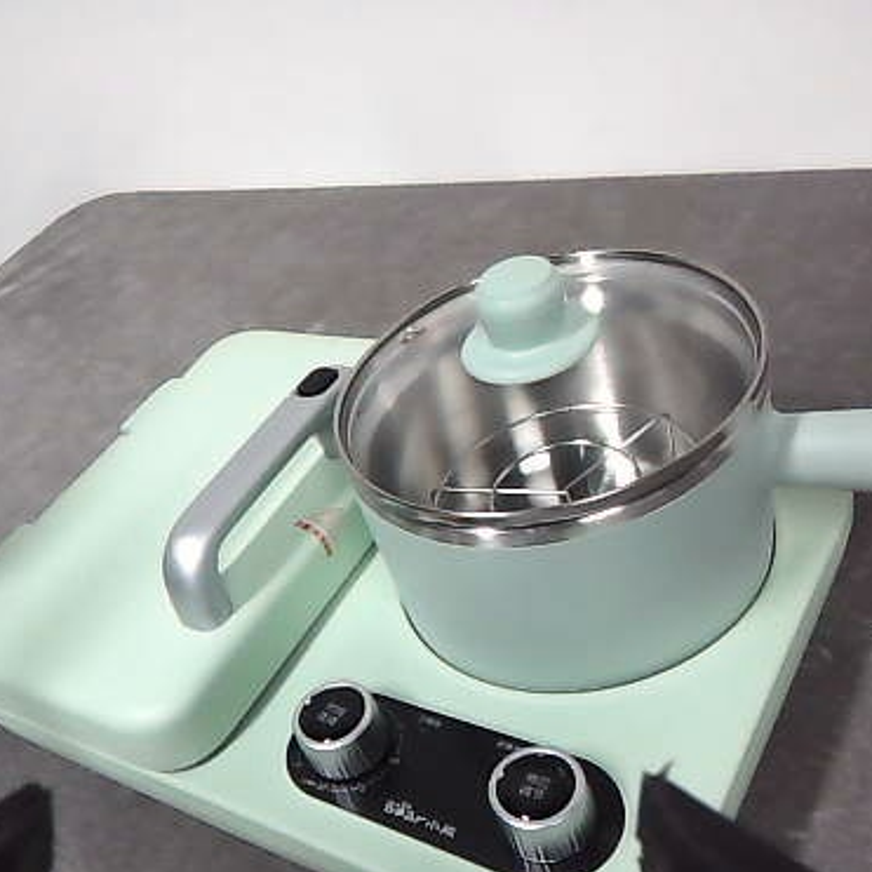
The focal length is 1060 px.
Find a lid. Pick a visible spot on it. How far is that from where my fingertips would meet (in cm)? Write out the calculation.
Where the fingertips would meet: at (351, 815), depth ≈ 12.3 cm
Lid: at (567, 388), depth ≈ 37.8 cm
Forward = object depth - fingertip depth = 37.8 - 12.3 = 25.5 cm
Right of the fingertips ≈ 7.9 cm
Down from the fingertips ≈ -9.1 cm
Distance = sqrt(forward^2 + right^2 + down^2) = sqrt(25.5^2 + 7.9^2 + (-9.1)^2) = 28.2 cm
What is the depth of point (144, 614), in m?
0.45
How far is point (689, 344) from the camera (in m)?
0.38
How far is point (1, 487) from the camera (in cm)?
73.8
